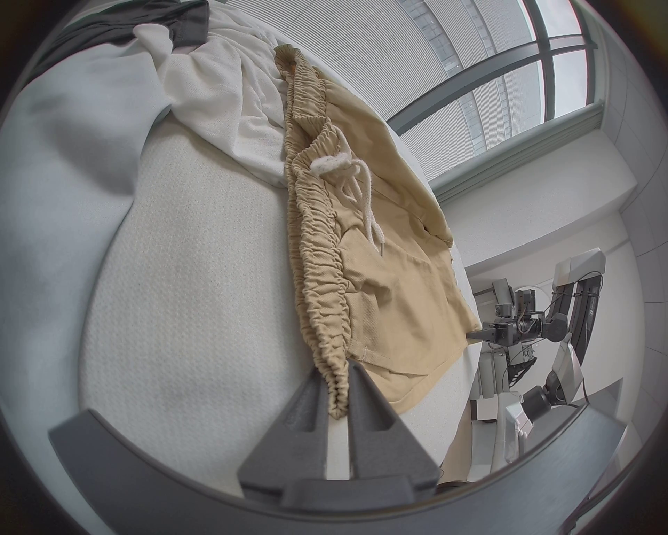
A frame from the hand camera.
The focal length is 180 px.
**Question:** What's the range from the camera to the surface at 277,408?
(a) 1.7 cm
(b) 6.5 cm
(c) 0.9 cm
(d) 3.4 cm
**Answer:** b

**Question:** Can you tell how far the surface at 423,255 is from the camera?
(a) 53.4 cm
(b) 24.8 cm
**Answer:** b

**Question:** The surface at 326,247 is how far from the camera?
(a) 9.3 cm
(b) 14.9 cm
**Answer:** a

